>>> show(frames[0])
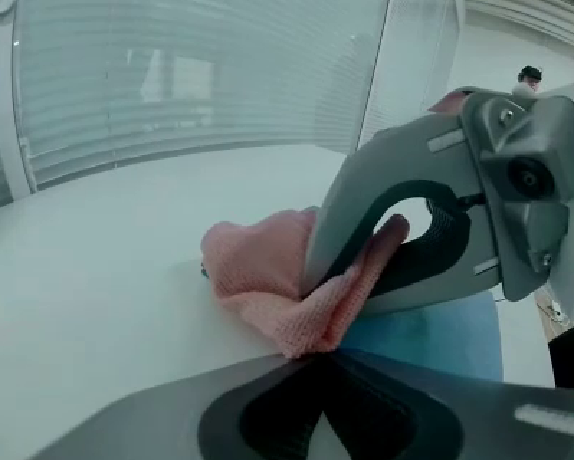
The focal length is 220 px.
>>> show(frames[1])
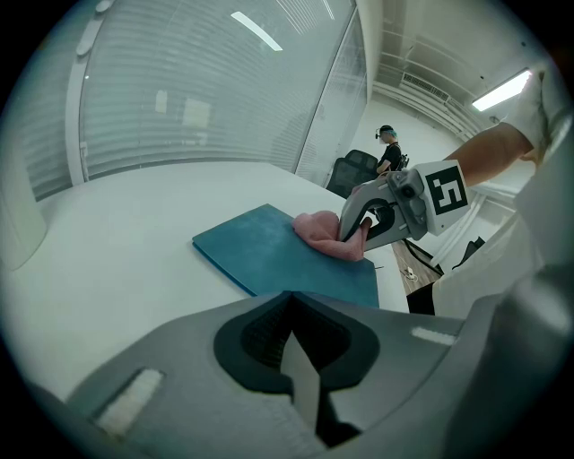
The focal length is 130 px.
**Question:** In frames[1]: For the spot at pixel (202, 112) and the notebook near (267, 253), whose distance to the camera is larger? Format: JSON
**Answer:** {"value": "spot at pixel (202, 112)"}

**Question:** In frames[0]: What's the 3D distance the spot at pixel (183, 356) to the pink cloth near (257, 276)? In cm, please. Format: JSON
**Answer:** {"value_cm": 5.9}

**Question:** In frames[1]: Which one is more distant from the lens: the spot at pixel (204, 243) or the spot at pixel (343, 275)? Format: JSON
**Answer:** {"value": "spot at pixel (343, 275)"}

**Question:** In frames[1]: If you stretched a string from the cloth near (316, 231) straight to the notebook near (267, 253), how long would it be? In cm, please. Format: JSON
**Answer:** {"value_cm": 7.8}

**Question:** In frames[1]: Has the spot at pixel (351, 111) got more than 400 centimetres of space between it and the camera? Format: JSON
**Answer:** {"value": false}

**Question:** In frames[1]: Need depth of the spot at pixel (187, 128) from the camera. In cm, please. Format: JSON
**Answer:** {"value_cm": 28.1}

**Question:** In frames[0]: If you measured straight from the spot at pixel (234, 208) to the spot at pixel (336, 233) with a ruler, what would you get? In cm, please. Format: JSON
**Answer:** {"value_cm": 15.7}

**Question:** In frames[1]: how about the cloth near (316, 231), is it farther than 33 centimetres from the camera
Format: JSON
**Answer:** {"value": false}

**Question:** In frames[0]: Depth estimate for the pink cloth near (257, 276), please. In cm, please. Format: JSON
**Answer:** {"value_cm": 12.4}

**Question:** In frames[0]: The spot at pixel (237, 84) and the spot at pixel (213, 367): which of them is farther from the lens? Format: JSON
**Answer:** {"value": "spot at pixel (237, 84)"}

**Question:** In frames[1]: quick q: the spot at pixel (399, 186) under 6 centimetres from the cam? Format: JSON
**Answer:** {"value": false}

